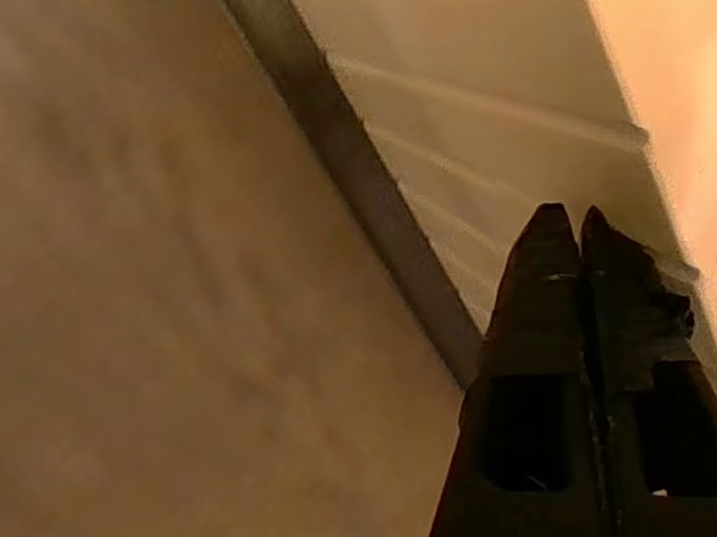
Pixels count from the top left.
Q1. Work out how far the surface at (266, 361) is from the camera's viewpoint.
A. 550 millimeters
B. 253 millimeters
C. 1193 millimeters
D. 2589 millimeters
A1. A

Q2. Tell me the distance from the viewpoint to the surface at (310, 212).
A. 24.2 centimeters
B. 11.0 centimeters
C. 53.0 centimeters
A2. C

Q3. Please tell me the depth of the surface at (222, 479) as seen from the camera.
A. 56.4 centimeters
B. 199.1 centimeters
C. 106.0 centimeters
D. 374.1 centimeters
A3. A

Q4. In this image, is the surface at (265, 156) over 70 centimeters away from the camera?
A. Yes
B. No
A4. B

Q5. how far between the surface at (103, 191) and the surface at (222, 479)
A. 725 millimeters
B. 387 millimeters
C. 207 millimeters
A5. C

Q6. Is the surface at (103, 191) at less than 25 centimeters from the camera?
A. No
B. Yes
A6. A

